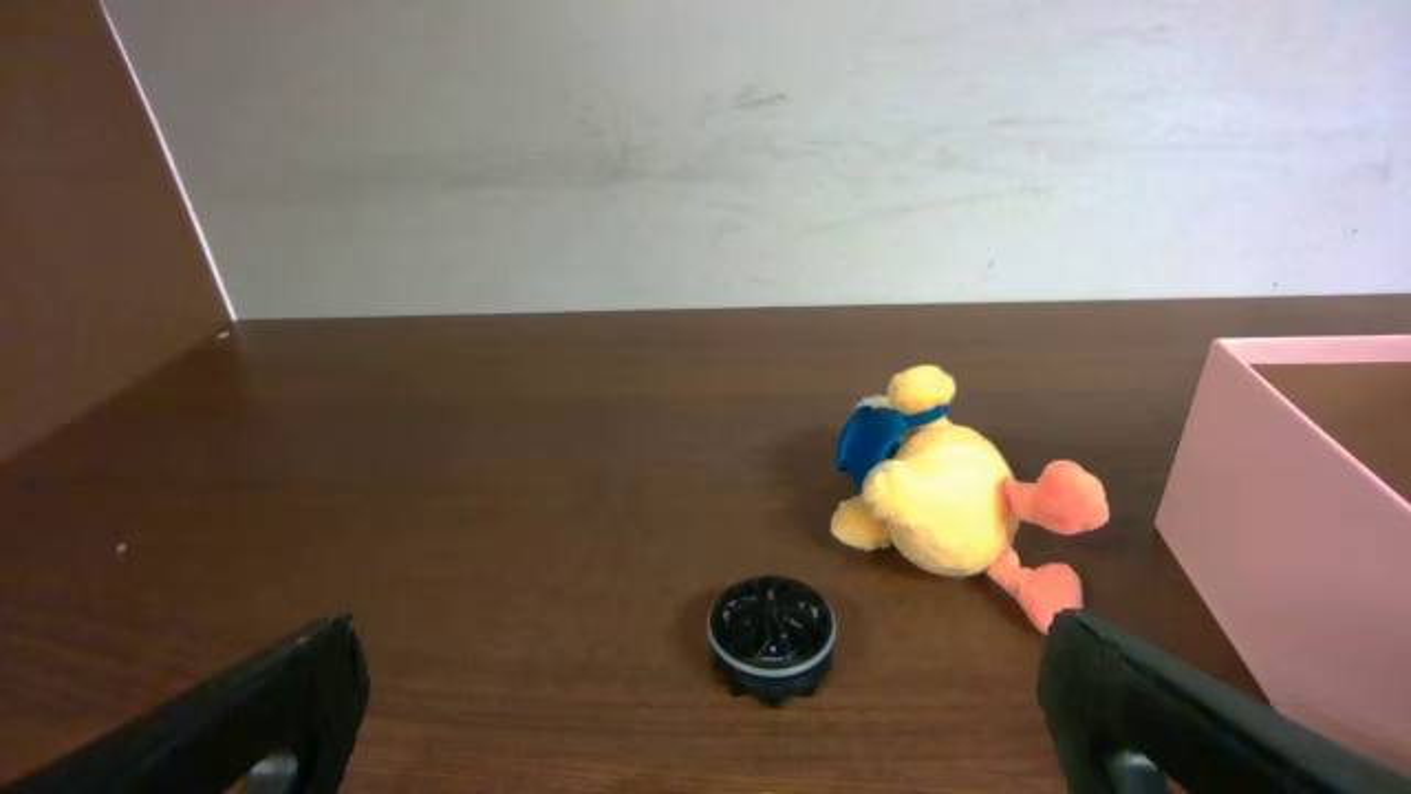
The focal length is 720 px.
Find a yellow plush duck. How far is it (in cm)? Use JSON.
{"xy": [942, 503], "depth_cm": 30.5}
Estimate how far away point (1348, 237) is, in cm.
54.4
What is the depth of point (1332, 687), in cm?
24.2
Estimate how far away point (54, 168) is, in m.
0.523
